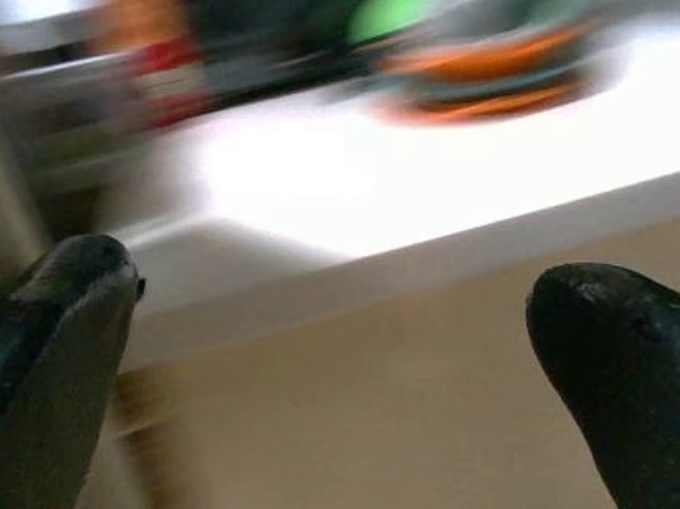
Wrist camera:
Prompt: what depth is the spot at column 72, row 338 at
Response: Somewhere near 7.2 centimetres.

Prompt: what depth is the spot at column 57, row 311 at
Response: Somewhere near 7.0 centimetres.

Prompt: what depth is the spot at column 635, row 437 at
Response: Somewhere near 8.0 centimetres.

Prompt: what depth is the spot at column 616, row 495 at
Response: Somewhere near 8.6 centimetres.

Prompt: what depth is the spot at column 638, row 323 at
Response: Somewhere near 7.9 centimetres.

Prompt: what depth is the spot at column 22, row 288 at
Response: Somewhere near 7.3 centimetres.

